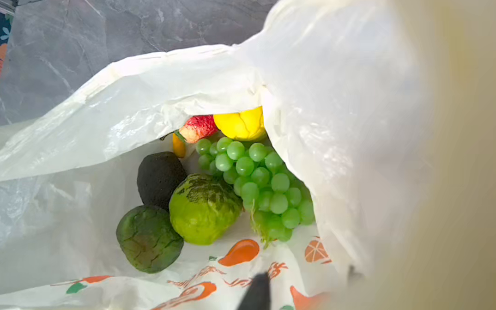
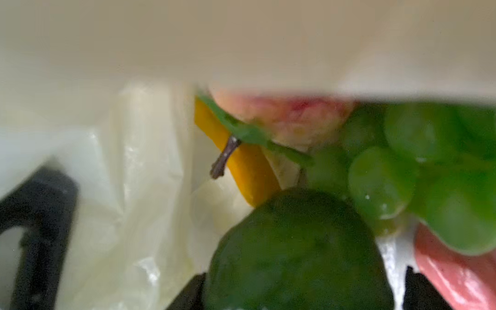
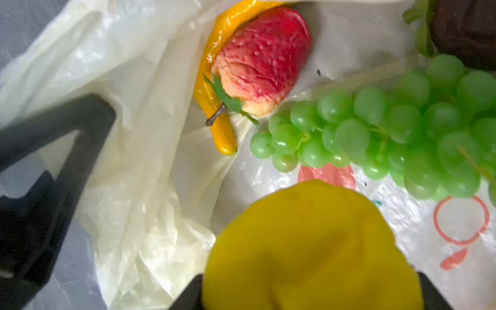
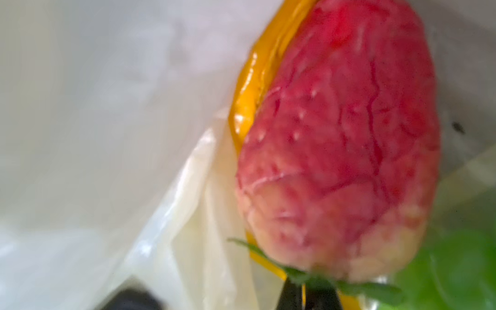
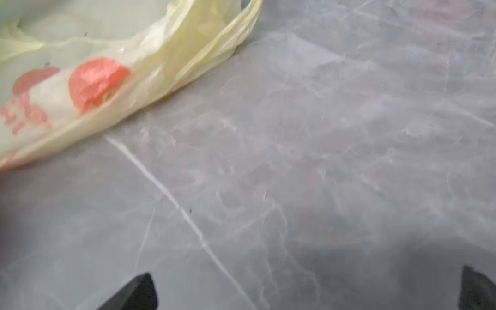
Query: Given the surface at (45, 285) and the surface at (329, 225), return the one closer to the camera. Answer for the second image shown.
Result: surface at (329, 225)
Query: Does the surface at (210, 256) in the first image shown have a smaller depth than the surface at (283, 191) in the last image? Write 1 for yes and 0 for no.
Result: 0
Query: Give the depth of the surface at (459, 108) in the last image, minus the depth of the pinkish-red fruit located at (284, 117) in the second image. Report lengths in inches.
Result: 5.9
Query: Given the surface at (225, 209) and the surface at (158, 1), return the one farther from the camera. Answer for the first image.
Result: surface at (158, 1)
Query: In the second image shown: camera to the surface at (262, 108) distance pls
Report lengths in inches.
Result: 2.9
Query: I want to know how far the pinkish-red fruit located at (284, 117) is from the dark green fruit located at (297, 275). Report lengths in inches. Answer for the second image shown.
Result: 1.4
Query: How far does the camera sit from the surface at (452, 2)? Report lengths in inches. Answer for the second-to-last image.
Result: 2.8
